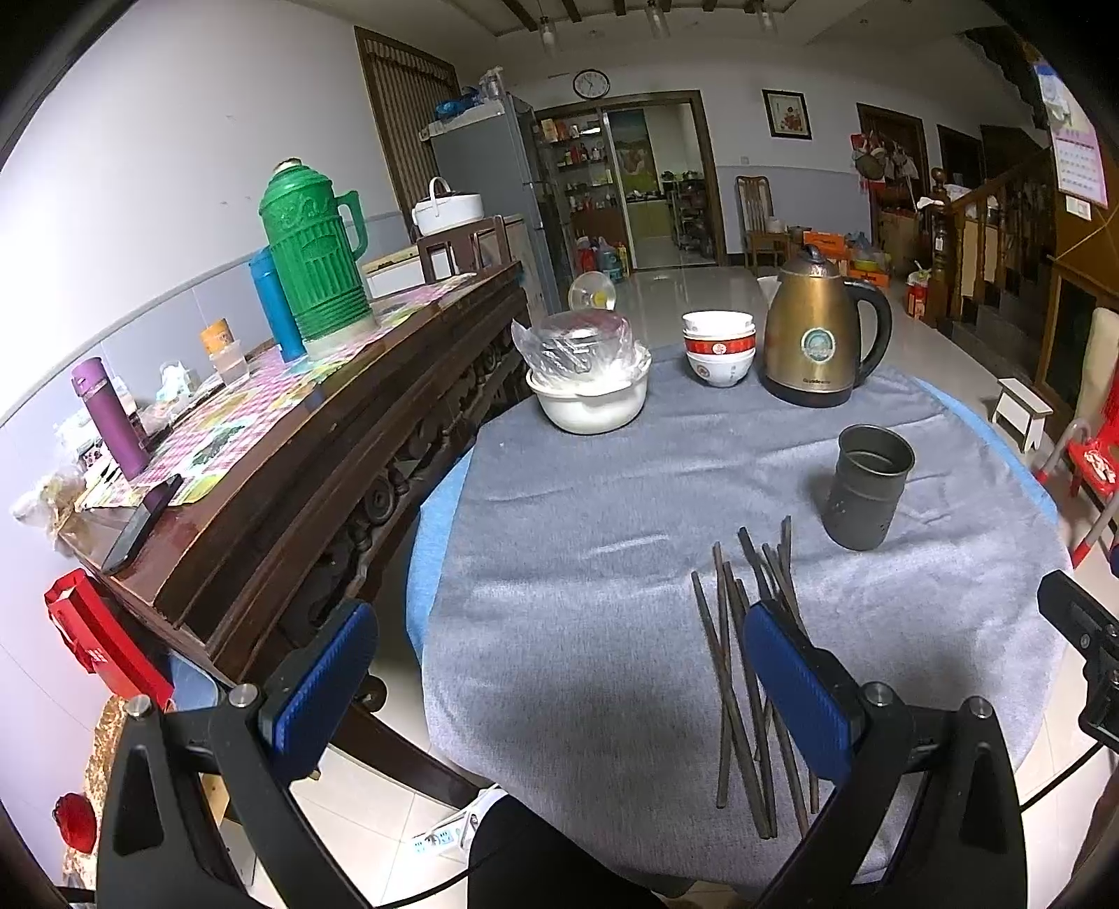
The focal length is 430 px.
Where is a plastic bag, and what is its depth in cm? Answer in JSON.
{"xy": [585, 348], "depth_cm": 53.5}
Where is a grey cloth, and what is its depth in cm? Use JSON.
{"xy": [568, 677], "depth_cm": 33.0}
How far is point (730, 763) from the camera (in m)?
0.24
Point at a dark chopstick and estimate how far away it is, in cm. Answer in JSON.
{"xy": [740, 740], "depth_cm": 25.2}
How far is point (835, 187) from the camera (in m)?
3.08
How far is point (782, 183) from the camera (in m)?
3.25
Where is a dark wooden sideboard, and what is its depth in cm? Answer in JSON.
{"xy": [238, 575], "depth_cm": 28.3}
